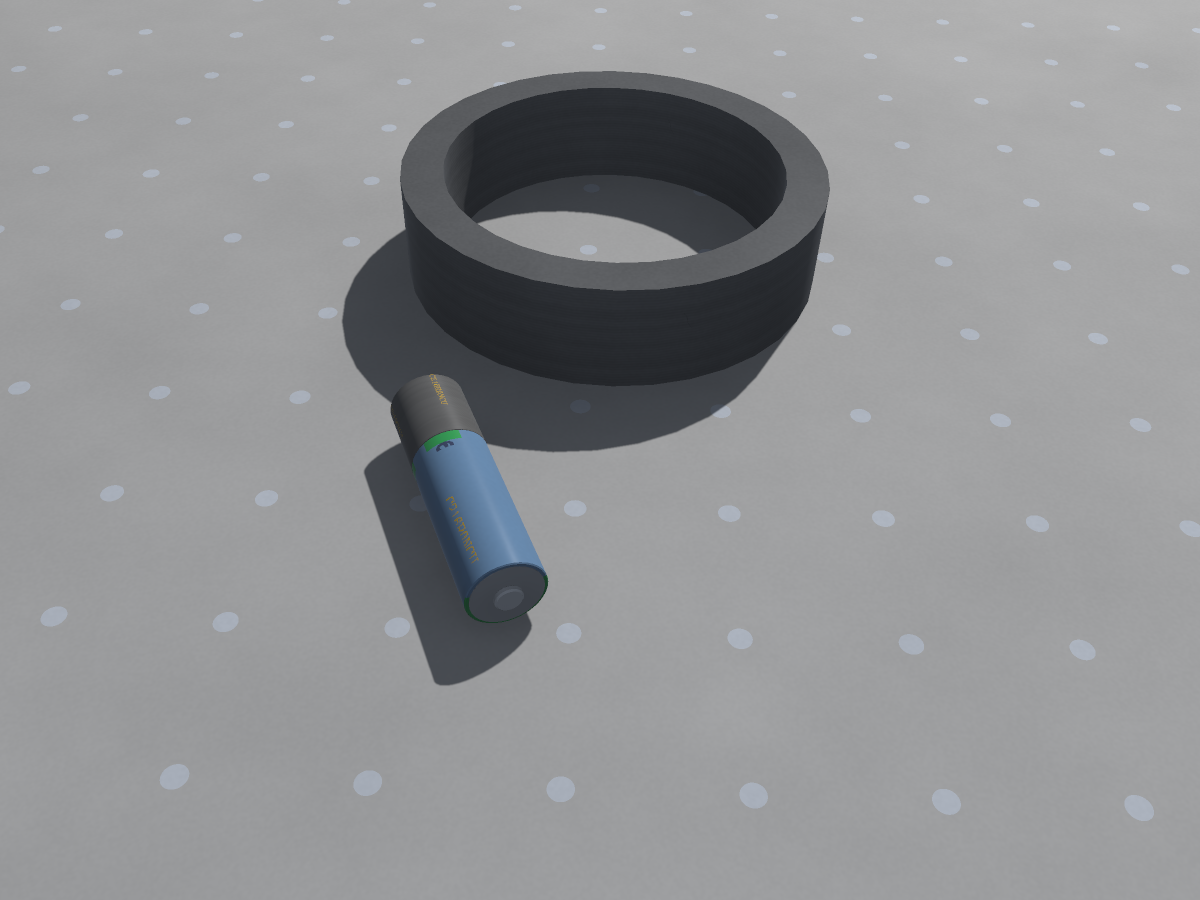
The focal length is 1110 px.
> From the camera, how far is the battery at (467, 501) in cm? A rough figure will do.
It's about 19 cm away.
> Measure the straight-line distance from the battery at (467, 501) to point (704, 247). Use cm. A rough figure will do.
Around 11 cm, point to point.
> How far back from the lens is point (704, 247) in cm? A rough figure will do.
Looks like 27 cm.
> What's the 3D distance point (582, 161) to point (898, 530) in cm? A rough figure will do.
Around 14 cm.
